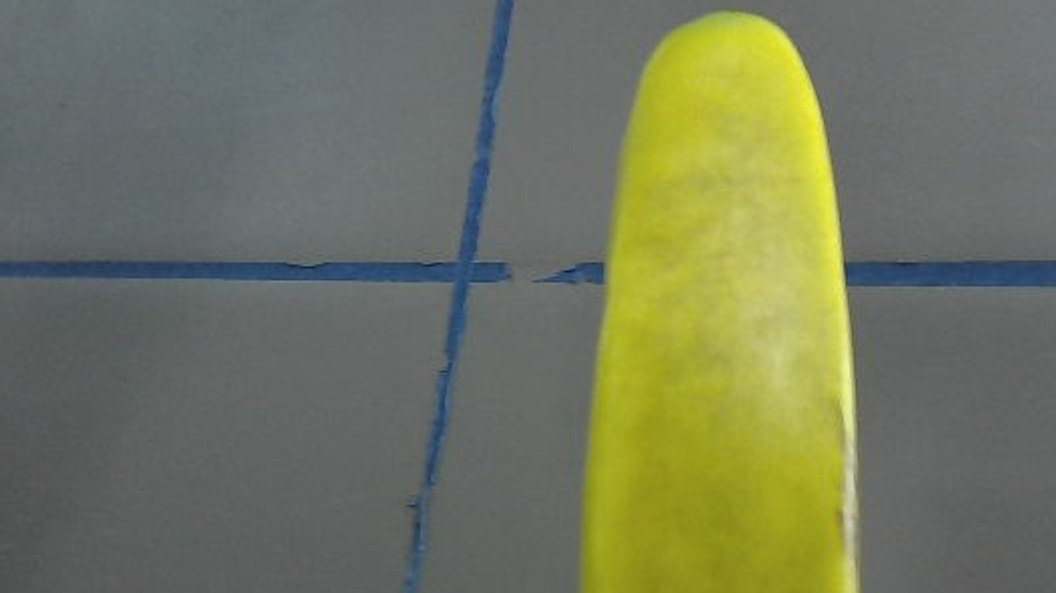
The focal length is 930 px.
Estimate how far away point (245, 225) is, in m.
0.507
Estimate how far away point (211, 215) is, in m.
0.518
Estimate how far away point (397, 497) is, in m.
0.428
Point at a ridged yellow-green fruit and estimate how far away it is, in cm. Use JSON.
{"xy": [718, 527], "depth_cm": 12.0}
